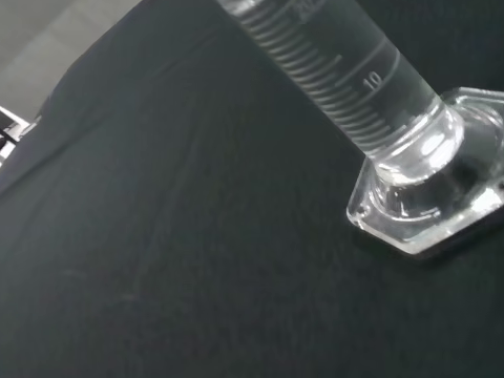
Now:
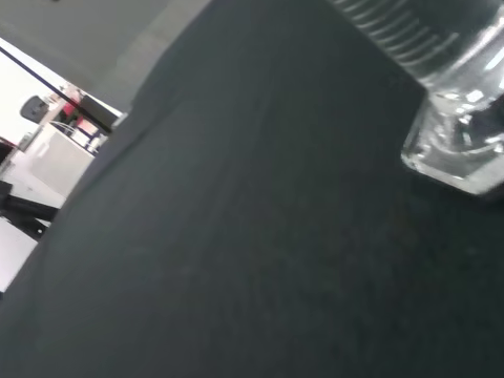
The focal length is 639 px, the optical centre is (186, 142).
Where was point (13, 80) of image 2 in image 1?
out of view
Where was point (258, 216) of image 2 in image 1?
[204, 252]
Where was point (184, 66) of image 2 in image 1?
[100, 83]
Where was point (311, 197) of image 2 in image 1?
[257, 239]
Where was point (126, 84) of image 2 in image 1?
[21, 85]
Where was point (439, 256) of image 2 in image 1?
[383, 306]
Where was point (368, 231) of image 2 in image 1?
[315, 277]
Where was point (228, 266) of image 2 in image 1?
[177, 298]
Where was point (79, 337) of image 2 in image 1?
[11, 361]
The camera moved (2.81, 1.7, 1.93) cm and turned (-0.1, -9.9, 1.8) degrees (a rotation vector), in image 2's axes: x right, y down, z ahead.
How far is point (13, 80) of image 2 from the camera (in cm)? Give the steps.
Same point in image 1: out of view, so can't triangulate
Estimated depth ≈ 666.8 cm
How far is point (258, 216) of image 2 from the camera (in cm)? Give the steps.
Same point in image 1: (204, 252)
Lens distortion: small
Corrected for the turn = (204, 252) rotated by (0.1, 9.9, -1.8) degrees = (320, 251)
Disparity in x = 320 − 258 = 62 px
Pixels from centre = 320 − 186 = 134 px
Depth = (focal length × move right − pixels from centre × move ahead) ÷ disparity = (639 × 2.81 − 134 × 1.93) ÷ 62 = (1795.59 − 258.62) ÷ 62 = 1536.97 ÷ 62 = 24.8 cm
